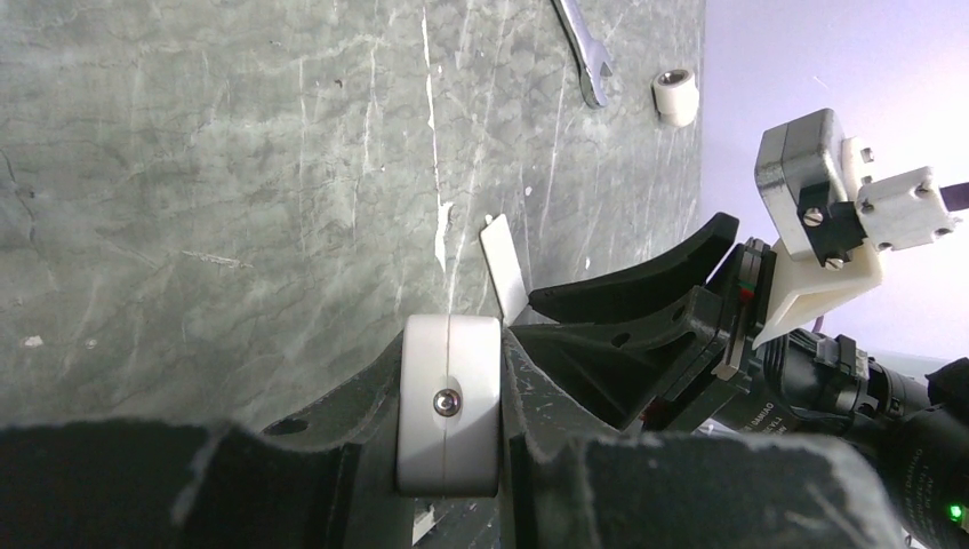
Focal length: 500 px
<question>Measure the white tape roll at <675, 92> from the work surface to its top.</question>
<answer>3.5 centimeters</answer>
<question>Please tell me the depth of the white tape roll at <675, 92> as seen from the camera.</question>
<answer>47.4 centimeters</answer>
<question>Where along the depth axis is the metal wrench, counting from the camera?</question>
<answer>34.3 centimeters</answer>
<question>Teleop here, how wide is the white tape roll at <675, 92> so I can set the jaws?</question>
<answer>4.0 centimeters</answer>
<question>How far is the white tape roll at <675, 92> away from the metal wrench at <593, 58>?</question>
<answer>17.2 centimeters</answer>
